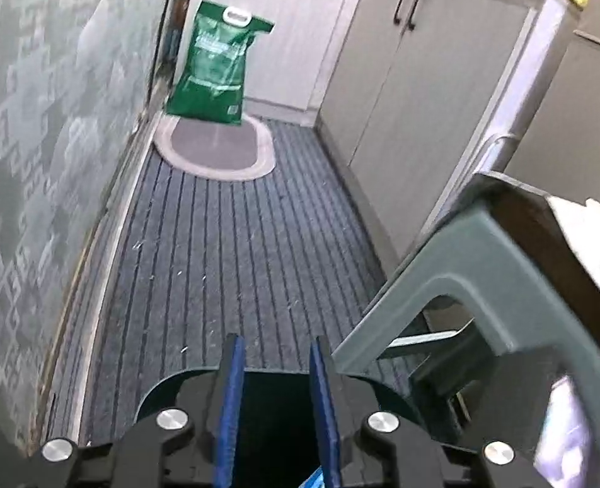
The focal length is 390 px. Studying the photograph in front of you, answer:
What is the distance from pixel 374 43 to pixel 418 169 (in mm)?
527

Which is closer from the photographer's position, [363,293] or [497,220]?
[497,220]

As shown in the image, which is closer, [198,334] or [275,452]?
[275,452]

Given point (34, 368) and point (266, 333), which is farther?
point (266, 333)

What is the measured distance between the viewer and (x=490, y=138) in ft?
2.118

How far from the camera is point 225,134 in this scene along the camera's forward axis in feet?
4.012

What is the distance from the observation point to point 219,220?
0.872 m

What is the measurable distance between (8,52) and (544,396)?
1.034 feet

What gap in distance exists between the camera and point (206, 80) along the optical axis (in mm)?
1189

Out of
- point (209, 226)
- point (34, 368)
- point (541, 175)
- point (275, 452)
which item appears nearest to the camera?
point (34, 368)

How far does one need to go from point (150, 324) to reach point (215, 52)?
960mm

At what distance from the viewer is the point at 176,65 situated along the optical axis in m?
1.250

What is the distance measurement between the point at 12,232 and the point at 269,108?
132.1 centimetres

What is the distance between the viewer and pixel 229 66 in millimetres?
1199

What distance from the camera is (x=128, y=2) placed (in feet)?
1.386

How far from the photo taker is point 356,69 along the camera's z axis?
1185 mm

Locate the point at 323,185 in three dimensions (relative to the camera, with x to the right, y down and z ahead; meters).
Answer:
(0.070, -0.175, 1.164)

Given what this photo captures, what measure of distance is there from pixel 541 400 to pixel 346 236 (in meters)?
0.886

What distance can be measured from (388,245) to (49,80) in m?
0.798

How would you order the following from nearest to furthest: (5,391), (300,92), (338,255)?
1. (5,391)
2. (338,255)
3. (300,92)

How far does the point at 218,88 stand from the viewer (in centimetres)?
121.3

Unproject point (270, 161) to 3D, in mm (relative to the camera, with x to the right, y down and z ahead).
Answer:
(-89, -253, 1176)

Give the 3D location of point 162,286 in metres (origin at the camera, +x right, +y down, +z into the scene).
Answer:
(-0.250, 0.078, 0.670)
